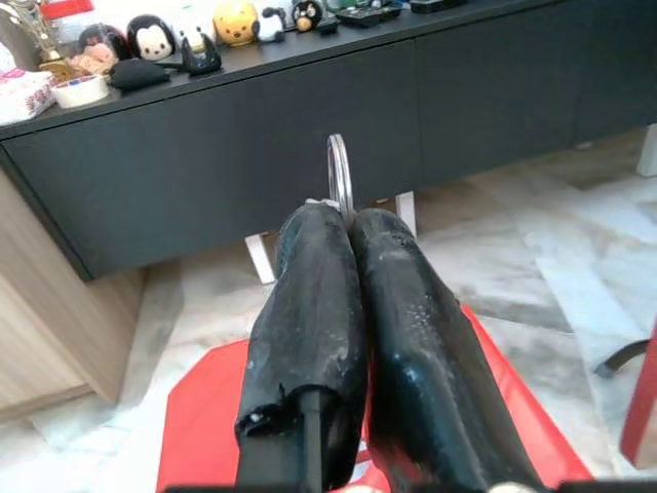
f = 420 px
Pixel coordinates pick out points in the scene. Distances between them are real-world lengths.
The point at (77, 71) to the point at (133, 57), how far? ~14 centimeters
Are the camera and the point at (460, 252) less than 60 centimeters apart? no
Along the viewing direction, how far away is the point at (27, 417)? ~89 centimeters
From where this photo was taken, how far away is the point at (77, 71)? ~86 centimeters
